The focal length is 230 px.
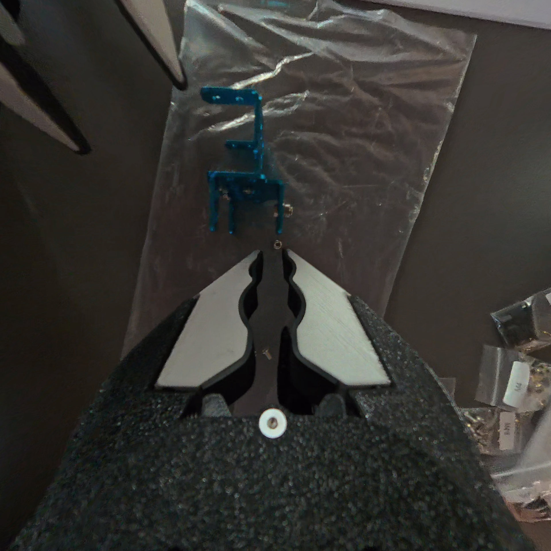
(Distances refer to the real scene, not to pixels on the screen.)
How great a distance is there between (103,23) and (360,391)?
24.4 centimetres

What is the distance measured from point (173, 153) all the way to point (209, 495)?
174 mm

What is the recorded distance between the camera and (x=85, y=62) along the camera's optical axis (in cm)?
14.8

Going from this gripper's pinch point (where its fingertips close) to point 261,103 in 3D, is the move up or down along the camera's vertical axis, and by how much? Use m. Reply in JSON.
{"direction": "up", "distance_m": 0.096}

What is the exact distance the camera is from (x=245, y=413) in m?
0.17

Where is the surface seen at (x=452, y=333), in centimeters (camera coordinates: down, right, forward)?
(4.1, 12.7, 16.5)

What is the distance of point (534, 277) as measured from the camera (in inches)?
6.28

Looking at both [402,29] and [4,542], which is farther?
[4,542]

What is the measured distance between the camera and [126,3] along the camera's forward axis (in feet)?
0.25

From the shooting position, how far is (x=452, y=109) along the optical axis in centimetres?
14.8

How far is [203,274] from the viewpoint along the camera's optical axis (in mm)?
163

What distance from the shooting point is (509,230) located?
0.16m

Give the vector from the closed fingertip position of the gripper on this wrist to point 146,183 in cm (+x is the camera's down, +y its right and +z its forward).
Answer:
(-4.7, -8.6, 0.4)

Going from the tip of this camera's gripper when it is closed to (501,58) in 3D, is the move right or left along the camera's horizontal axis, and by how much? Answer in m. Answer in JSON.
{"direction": "right", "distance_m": 0.141}

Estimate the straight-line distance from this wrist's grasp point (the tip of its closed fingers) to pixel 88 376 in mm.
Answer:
167

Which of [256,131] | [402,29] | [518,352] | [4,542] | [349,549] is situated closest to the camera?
[349,549]

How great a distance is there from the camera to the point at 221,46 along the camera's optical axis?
0.14m

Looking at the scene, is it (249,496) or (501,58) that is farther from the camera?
(501,58)

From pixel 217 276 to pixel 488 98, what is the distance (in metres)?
0.21

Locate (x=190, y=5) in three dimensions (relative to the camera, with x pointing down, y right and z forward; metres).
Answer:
(-0.167, -0.052, 0.143)

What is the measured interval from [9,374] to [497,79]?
15.48 inches

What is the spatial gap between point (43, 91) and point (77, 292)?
0.412 feet

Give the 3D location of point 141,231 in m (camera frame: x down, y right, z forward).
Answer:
(-0.030, -0.093, 0.160)

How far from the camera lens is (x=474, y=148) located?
150mm

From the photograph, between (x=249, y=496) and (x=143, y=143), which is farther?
(x=143, y=143)

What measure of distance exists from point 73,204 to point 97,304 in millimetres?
70

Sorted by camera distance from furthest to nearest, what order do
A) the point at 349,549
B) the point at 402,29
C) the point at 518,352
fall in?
the point at 518,352 → the point at 402,29 → the point at 349,549
